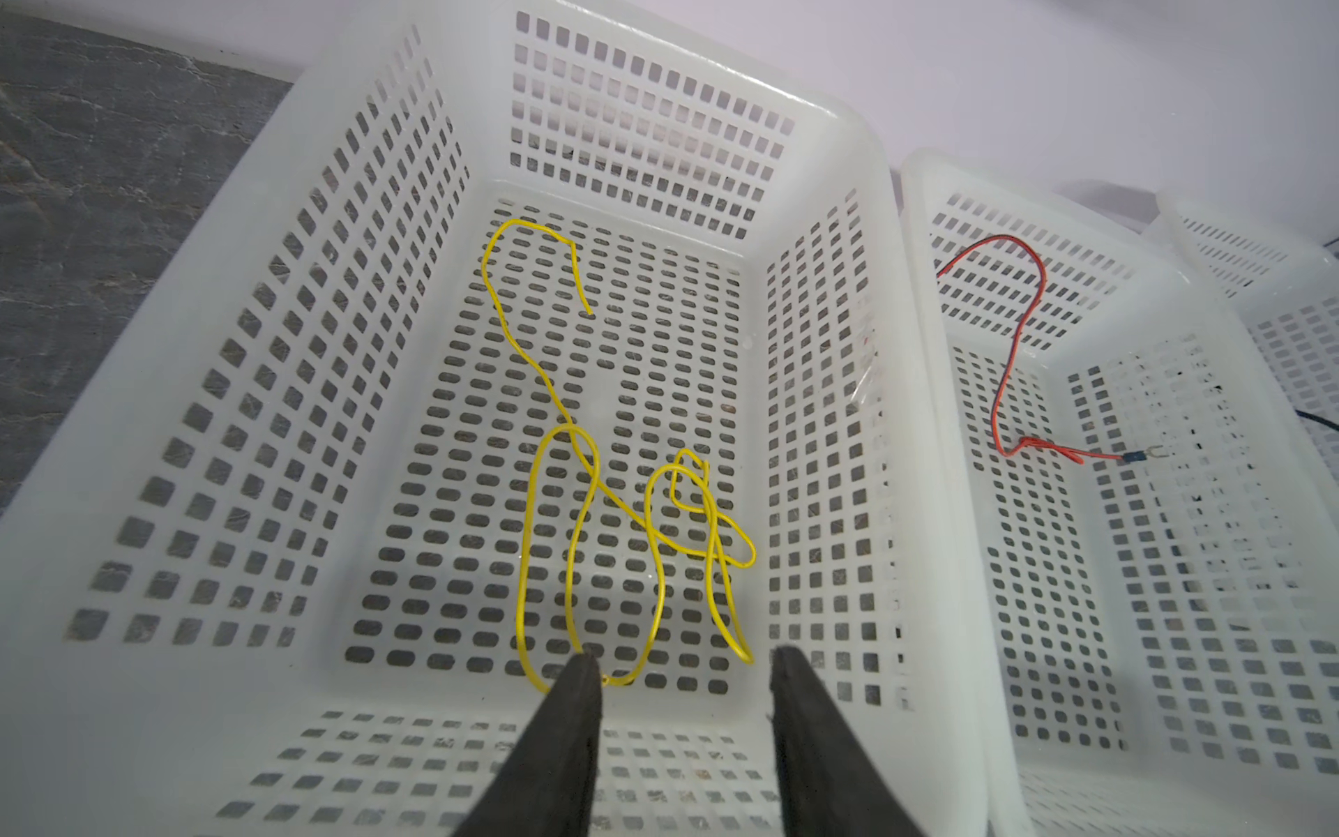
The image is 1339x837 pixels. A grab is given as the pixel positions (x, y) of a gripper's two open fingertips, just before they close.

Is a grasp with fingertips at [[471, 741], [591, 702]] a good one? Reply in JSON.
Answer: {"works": false, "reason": "misses"}

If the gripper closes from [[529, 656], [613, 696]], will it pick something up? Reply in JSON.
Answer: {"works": false, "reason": "finger_hits_object"}

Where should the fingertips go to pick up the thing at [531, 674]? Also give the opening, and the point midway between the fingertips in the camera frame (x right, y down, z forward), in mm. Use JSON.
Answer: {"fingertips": [[489, 614], [552, 603]], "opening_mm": 27, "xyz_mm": [-70, 81, 208]}

